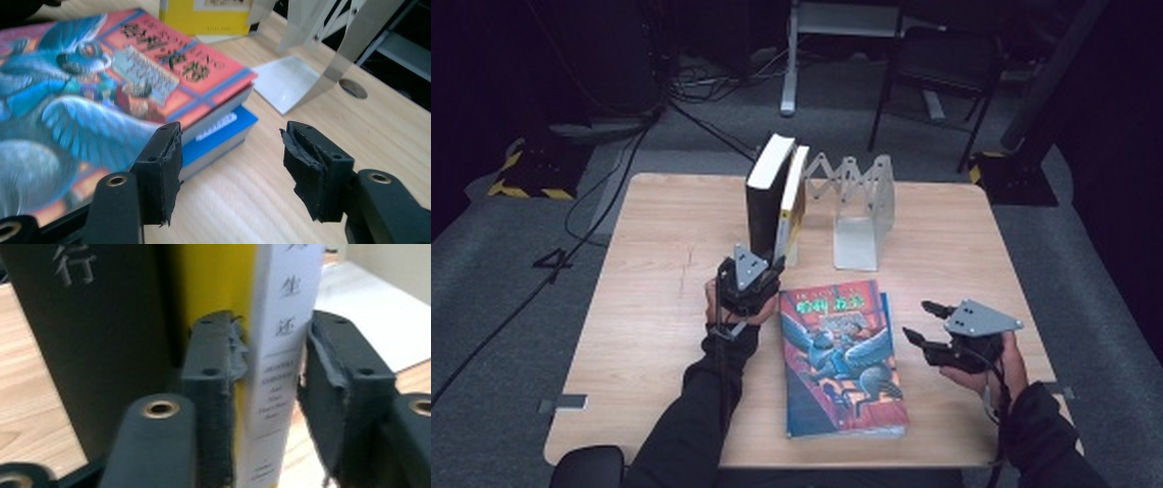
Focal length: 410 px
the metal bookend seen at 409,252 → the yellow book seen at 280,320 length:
241mm
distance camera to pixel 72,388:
135mm
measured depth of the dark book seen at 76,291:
112mm
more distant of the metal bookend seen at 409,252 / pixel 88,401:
the metal bookend seen at 409,252
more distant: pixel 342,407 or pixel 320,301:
pixel 320,301
